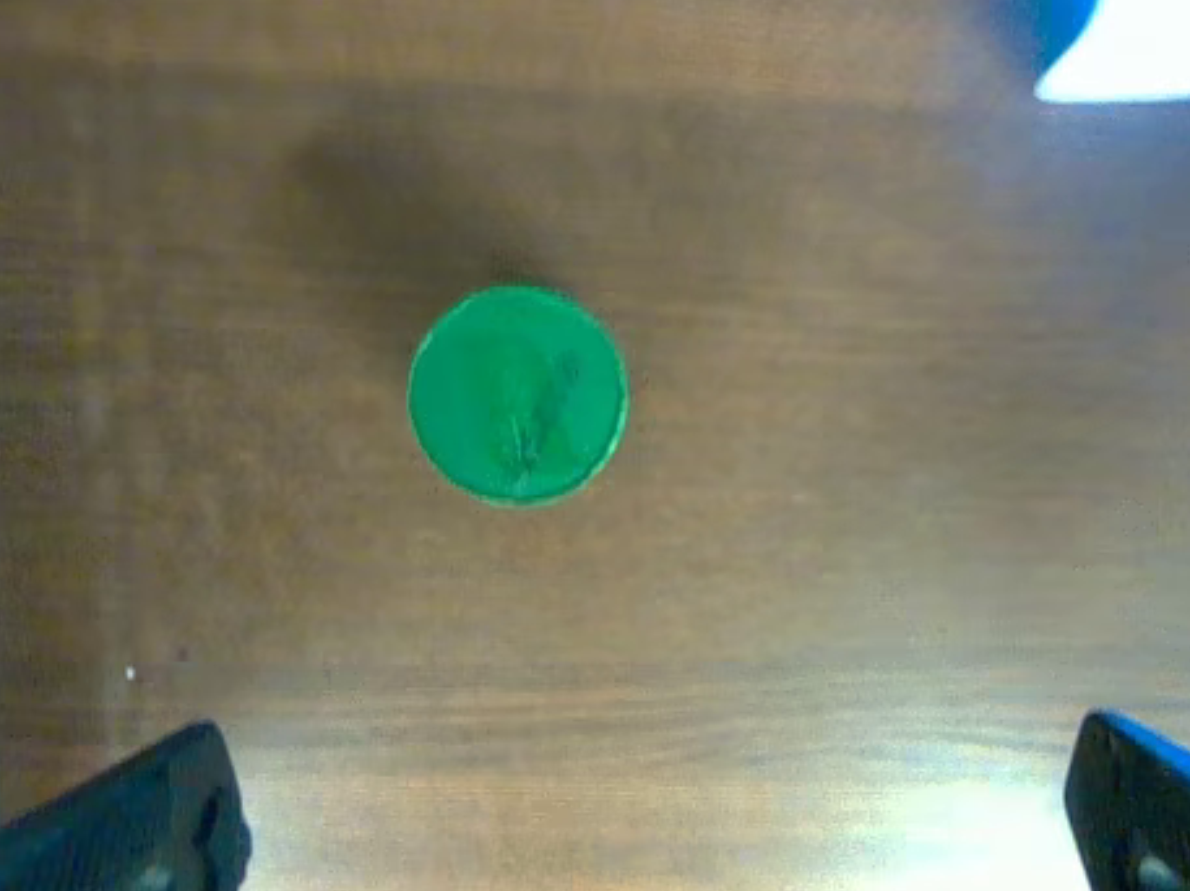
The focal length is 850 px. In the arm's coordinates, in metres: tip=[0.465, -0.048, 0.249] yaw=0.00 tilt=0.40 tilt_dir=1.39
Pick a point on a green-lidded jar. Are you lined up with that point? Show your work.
Green-lidded jar: at (519, 371)
Spot straight below the gripper: (608, 510)
Offset right in the picture ≈ -0.029 m
Offset up in the picture ≈ 0.052 m
Picture right, in the arm's axes = (cos(yaw), sin(yaw)) = (cos(0.00), sin(0.00)) = (1.000, 0.000)
Picture up, in the arm's axes = (-sin(yaw), cos(yaw)) = (0.000, 1.000)
Move = offset right × picture right + offset up × picture up = -0.029 × (1.000, 0.000) + 0.052 × (0.000, 1.000) = (-0.029, 0.052) m
Goal = tip + move = (0.465, -0.048) + (-0.029, 0.052) = (0.436, 0.004) m
Length of the move = √((-0.029)² + 0.052²) = 0.060 m
Lined up (within 0.02 m)? 0.060 ≥ 0.02, so no
